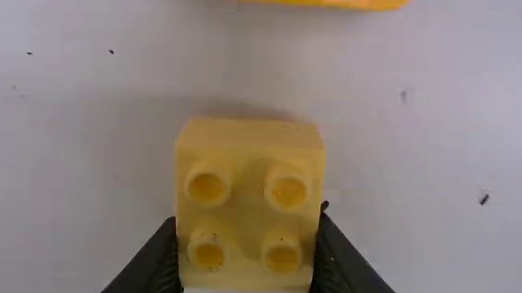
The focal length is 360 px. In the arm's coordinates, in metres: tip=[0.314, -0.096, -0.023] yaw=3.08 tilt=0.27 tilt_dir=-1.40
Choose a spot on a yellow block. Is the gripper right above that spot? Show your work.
Yellow block: at (248, 203)
Spot straight below the gripper: (246, 234)
Gap right in the picture ≈ 0.001 m
Gap up in the picture ≈ 0.015 m
Picture right, in the arm's axes = (cos(yaw), sin(yaw)) = (cos(3.08), sin(3.08)) = (-0.998, 0.062)
Picture up, in the arm's axes = (-sin(yaw), cos(yaw)) = (-0.062, -0.998)
Move = gap right × picture right + gap up × picture up = 0.001 × (-0.998, 0.062) + 0.015 × (-0.062, -0.998) = (-0.002, -0.015) m
Target = tip + move = (0.314, -0.096) + (-0.002, -0.015) = (0.312, -0.111) m
Length of the move = √((-0.002)² + (-0.015)²) = 0.015 m
Lined up (within 0.02 m)? 0.015 < 0.02, so yes
